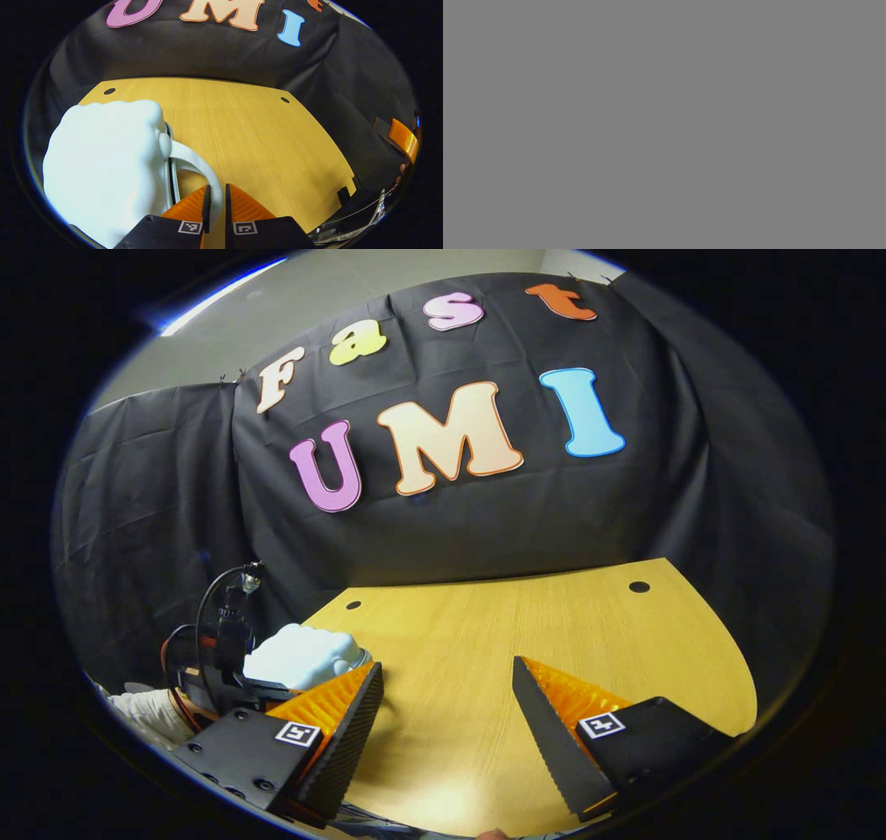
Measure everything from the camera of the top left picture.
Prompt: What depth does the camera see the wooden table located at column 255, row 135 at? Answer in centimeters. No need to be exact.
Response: ~38cm

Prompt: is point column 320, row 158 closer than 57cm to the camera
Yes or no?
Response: yes

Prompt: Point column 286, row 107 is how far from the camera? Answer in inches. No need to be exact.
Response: ~24in

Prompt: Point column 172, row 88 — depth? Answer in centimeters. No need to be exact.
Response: ~50cm

